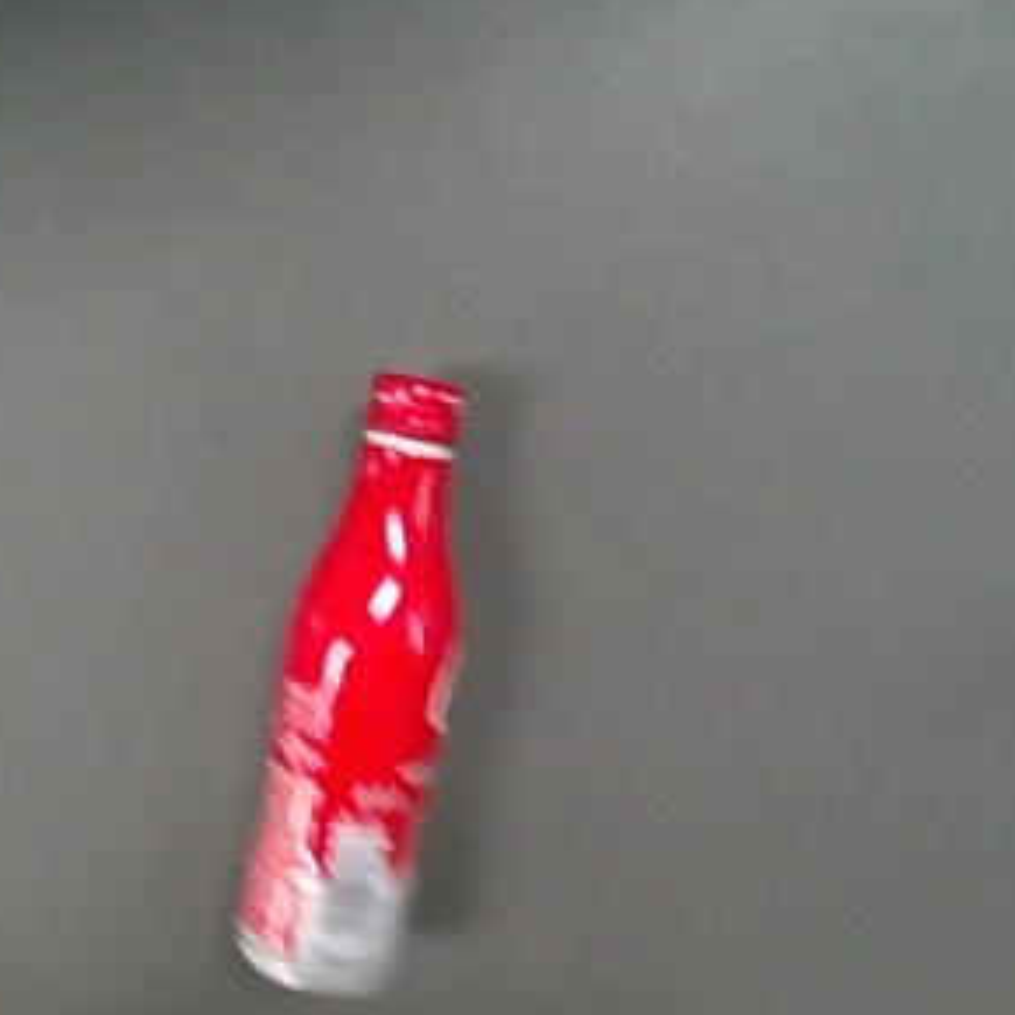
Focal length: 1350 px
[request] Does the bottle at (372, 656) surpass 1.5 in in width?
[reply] Yes
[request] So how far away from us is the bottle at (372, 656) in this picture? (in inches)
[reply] 15.5 in
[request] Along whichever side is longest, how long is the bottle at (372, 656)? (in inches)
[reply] 7.3 in
